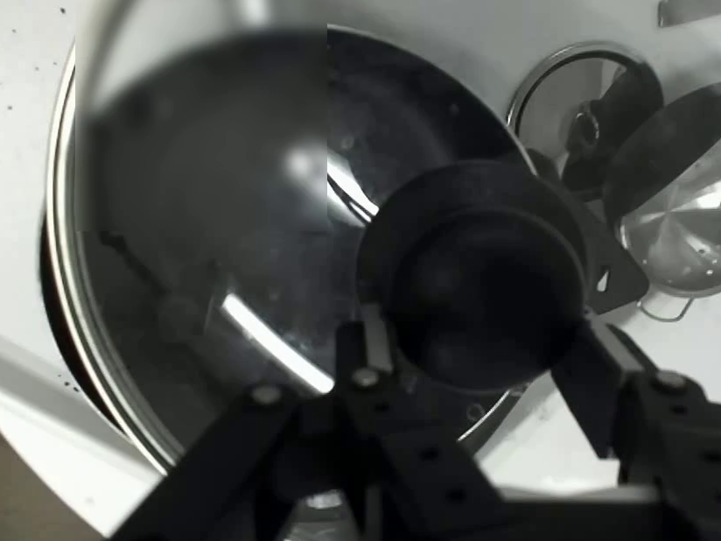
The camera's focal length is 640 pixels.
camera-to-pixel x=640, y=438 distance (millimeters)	119
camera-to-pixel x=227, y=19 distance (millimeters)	183
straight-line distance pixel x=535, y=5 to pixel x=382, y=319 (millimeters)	288
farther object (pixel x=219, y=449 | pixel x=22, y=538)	pixel x=22, y=538
